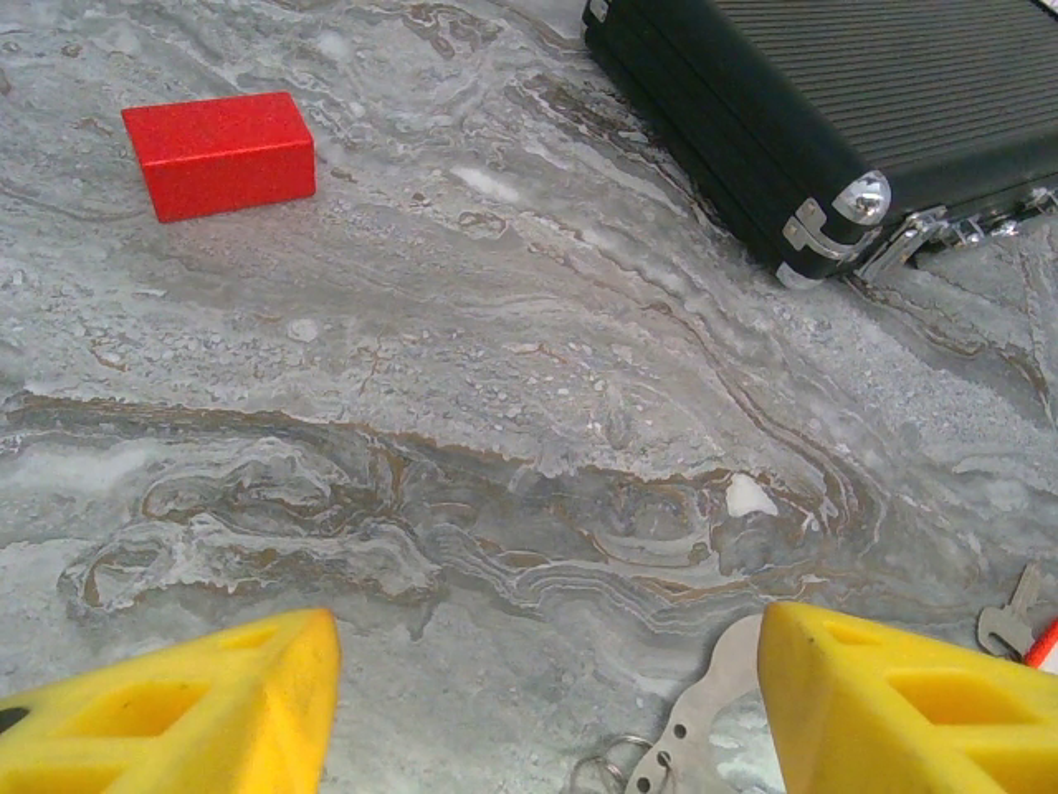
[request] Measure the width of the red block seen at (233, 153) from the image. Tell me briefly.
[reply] 0.039 m wide.
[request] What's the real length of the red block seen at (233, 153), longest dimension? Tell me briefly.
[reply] 0.058 m, roughly.
